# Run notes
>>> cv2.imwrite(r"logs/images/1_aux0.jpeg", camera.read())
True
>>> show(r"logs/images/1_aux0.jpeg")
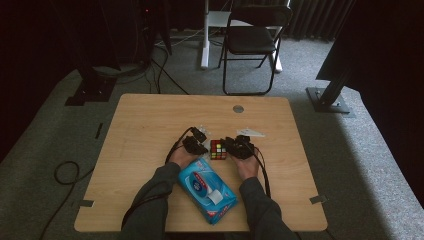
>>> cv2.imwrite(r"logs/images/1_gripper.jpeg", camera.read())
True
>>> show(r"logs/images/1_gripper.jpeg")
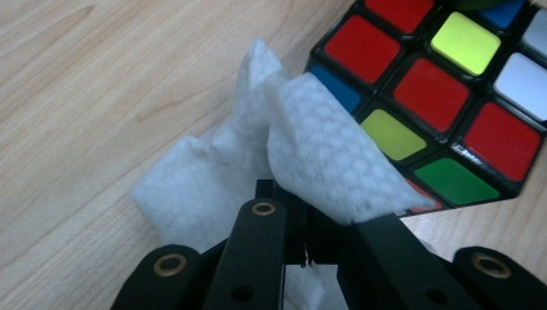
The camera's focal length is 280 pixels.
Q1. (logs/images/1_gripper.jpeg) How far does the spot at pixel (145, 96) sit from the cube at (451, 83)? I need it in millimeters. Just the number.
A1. 110

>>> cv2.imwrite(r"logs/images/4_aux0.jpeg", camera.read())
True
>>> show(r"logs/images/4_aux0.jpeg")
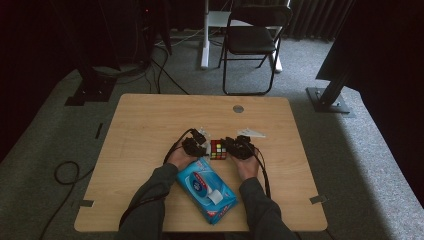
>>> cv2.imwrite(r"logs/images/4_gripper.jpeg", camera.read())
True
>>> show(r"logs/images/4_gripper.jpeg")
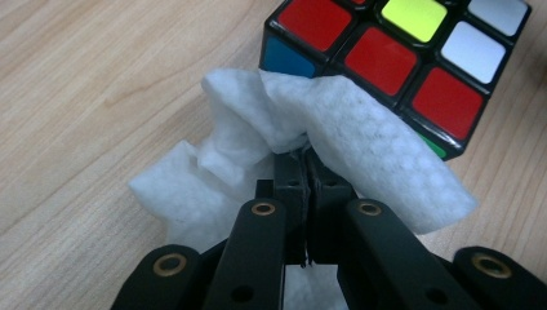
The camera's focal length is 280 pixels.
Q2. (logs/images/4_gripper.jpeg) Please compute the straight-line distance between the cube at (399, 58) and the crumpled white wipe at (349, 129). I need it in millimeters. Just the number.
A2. 25

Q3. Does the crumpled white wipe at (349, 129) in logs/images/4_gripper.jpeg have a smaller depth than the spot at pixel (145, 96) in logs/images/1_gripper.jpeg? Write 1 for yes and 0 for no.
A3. 1

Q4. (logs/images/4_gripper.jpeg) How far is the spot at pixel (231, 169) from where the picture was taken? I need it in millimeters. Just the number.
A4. 91

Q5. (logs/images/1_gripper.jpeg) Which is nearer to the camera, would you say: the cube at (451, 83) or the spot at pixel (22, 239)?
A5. cube at (451, 83)

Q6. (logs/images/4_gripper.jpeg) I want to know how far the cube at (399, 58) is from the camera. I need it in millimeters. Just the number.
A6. 68

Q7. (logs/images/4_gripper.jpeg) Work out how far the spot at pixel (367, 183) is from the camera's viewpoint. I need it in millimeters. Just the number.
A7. 62

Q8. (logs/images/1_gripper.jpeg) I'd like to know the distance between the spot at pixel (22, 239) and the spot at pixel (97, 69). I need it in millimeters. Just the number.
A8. 71

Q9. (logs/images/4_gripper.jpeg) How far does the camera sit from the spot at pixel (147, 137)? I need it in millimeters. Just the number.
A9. 112

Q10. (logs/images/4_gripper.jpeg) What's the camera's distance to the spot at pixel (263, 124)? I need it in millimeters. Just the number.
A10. 78

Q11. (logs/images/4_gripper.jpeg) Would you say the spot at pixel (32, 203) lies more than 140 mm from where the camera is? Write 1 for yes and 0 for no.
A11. 0

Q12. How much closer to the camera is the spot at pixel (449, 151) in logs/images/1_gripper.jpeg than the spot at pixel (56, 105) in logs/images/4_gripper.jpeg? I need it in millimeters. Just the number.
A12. 50

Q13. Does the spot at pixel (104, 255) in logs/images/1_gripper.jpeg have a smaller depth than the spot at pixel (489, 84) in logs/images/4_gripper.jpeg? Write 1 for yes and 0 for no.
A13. 0

